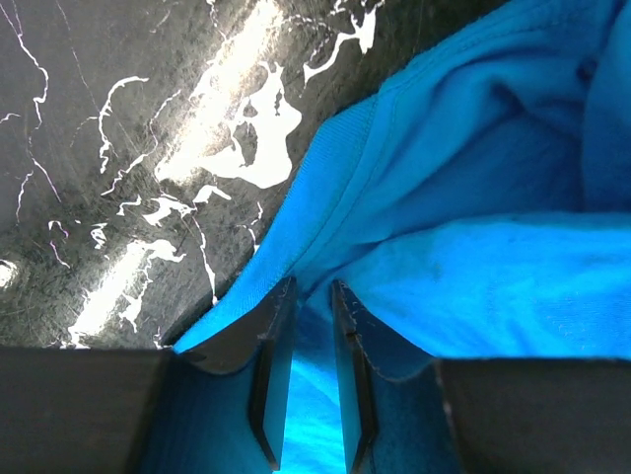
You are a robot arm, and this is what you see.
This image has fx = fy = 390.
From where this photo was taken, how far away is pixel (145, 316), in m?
0.17 metres.

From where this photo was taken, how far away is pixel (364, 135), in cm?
12 centimetres.

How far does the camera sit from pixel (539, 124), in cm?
11 centimetres.

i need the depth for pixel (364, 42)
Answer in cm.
11 centimetres.

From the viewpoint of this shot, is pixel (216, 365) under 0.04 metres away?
No.

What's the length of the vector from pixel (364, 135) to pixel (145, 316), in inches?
5 inches.

